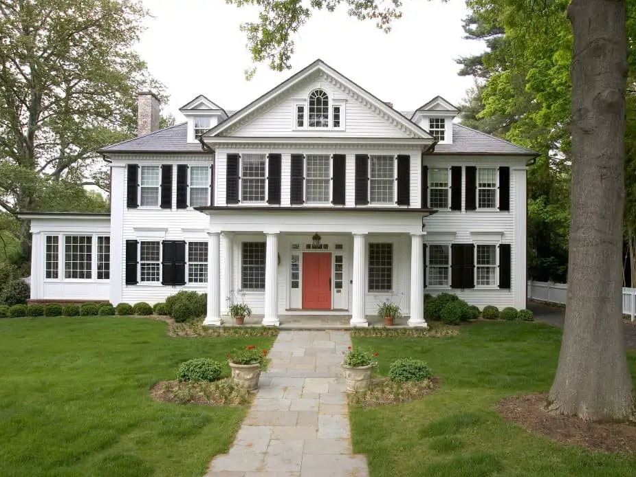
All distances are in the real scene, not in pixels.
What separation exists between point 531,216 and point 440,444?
20783mm

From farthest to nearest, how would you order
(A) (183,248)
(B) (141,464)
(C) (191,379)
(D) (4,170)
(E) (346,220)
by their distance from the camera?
1. (D) (4,170)
2. (A) (183,248)
3. (E) (346,220)
4. (C) (191,379)
5. (B) (141,464)

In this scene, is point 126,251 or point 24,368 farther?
point 126,251

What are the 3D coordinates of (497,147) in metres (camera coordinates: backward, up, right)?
(-18.55, 3.63, 7.15)

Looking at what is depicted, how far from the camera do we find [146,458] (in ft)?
18.7

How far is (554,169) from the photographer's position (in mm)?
24292

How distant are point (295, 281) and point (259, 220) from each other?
348 centimetres

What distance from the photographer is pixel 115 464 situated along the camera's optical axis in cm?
545

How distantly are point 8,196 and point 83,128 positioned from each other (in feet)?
18.2

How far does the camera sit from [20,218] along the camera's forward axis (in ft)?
70.6

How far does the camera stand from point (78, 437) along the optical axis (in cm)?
626

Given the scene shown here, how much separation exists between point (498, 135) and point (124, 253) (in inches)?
974

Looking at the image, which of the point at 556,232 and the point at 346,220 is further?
the point at 556,232

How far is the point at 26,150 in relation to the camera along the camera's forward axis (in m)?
26.2

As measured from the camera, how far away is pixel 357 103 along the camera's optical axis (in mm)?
15991

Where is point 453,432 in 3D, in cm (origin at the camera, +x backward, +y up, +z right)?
(-623, -260, 181)

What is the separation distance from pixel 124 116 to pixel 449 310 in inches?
893

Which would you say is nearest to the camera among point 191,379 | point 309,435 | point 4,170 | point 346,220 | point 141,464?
point 141,464

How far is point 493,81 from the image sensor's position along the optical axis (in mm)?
24937

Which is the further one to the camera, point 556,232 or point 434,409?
point 556,232

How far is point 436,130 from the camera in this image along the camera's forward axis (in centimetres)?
1897

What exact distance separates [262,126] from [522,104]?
16.9 metres

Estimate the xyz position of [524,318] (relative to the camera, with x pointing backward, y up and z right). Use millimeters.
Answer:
(-17401, -2996, 7717)
